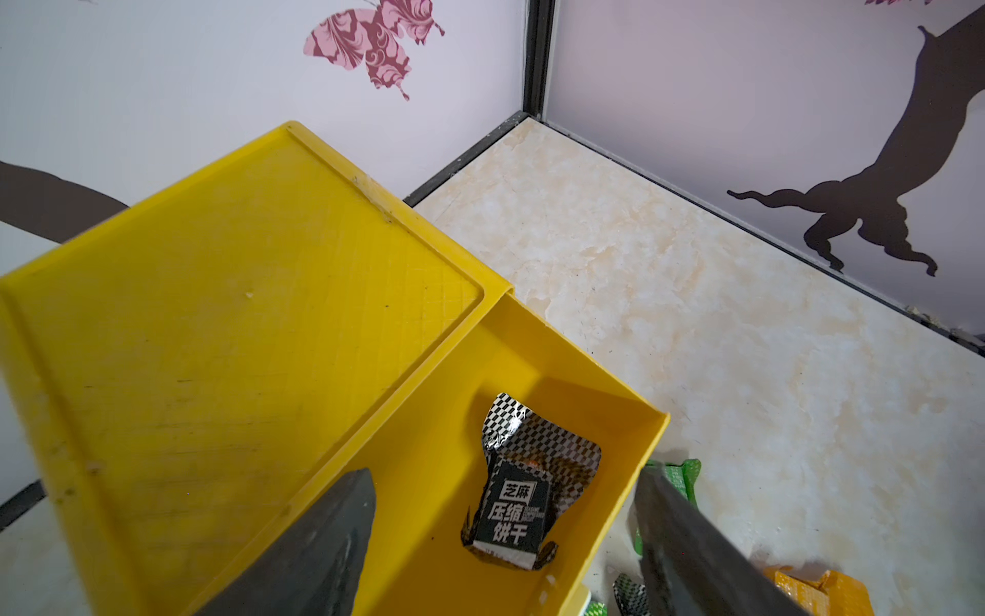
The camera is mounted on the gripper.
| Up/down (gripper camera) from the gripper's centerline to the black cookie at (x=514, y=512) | Down. |
